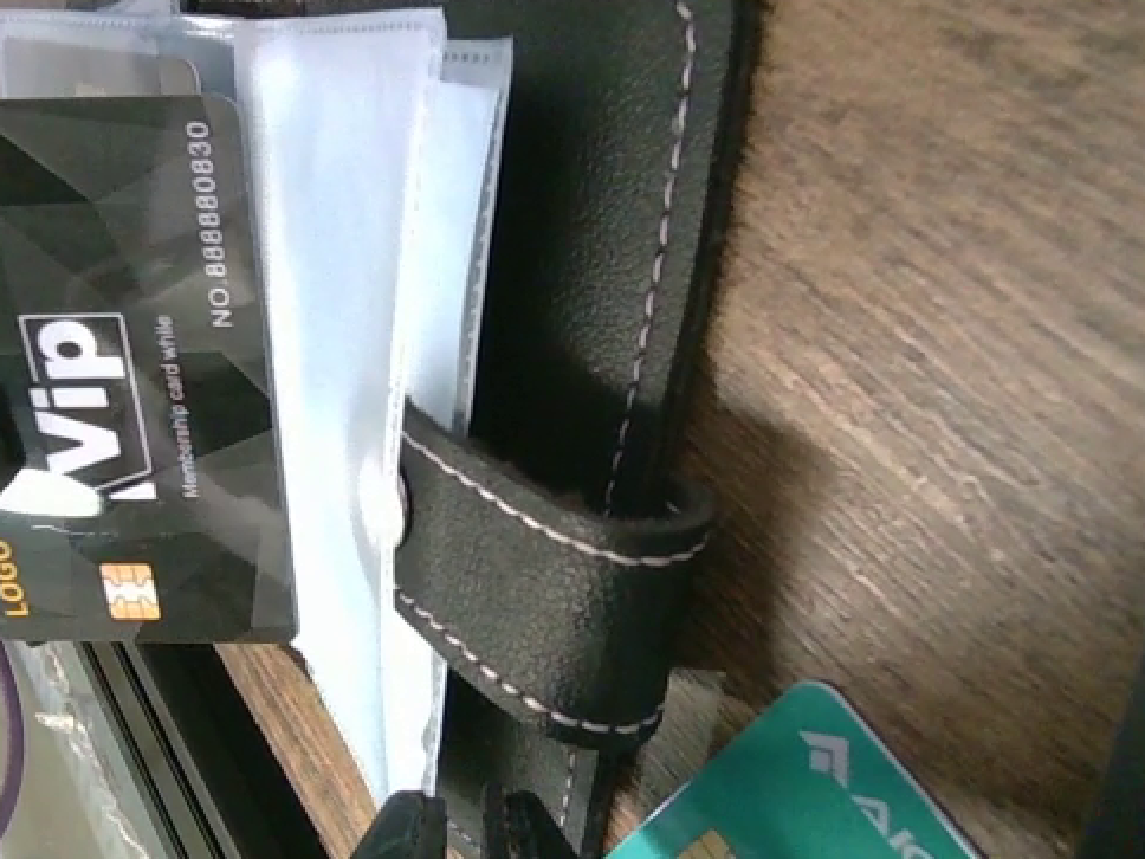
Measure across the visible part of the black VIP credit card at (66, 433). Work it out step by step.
Real size ~ 8.4 cm
Endpoints: (33, 100), (87, 637)
Size in the image = sqrt((87 - 33)**2 + (637 - 100)**2) = 540 px
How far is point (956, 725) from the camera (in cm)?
6.9
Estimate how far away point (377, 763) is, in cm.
12.4
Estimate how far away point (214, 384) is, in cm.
13.3
